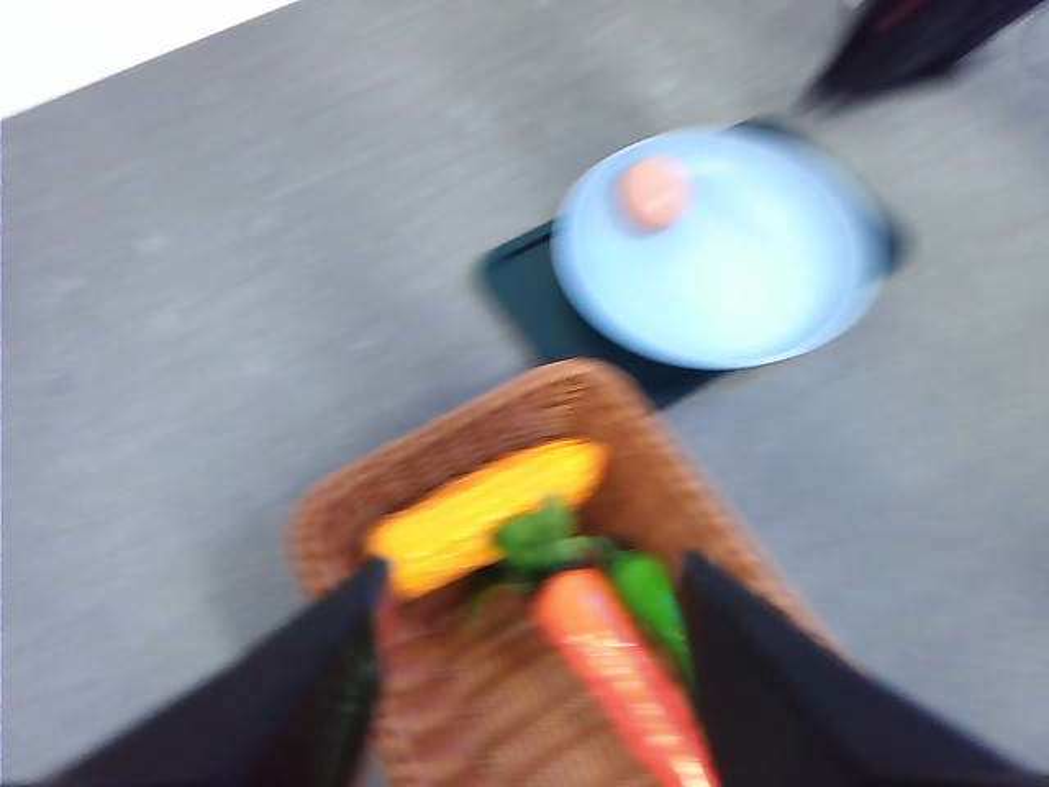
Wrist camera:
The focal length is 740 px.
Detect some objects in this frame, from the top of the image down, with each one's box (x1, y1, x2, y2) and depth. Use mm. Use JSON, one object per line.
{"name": "light blue plate", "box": [552, 126, 892, 369], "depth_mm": 536}
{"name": "pink round object", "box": [618, 156, 690, 231], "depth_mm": 552}
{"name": "dark green tray", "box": [480, 223, 721, 407], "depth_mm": 533}
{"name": "brown basket", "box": [290, 361, 821, 787], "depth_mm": 385}
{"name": "yellow corn", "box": [366, 438, 606, 598], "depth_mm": 379}
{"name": "green vegetable", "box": [608, 551, 693, 684], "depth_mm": 378}
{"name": "orange carrot", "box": [533, 567, 718, 787], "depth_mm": 366}

